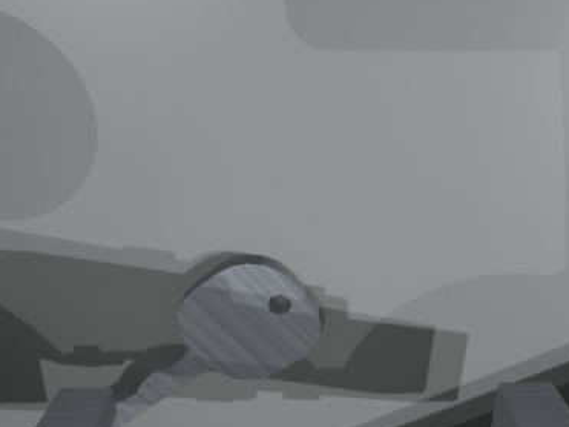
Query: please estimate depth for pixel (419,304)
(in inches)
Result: 4.1 in
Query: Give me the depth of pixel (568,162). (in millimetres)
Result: 92 mm
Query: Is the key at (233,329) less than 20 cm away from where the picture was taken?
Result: yes
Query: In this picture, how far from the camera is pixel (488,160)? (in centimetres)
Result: 9.2 cm
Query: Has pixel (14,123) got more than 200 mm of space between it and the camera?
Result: no
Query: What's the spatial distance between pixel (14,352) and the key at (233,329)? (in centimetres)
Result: 4.2 cm
